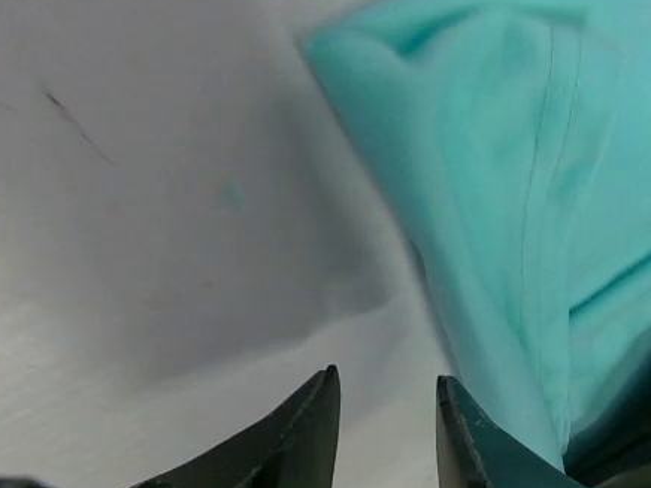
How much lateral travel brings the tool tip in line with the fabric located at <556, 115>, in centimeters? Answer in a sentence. Compared with the fingertips, the fabric located at <556, 115> sits off to the side by 4.6 cm to the right.
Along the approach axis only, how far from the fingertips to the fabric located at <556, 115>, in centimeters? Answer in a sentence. Along the gripper's pointing direction, the fabric located at <556, 115> lies ahead of the fingertips by 6.7 cm.
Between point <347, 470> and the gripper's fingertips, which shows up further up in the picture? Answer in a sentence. In the picture, the gripper's fingertips appear further up.
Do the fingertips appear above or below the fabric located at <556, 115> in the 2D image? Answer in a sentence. In the 2D image, the fingertips are below the fabric located at <556, 115>.
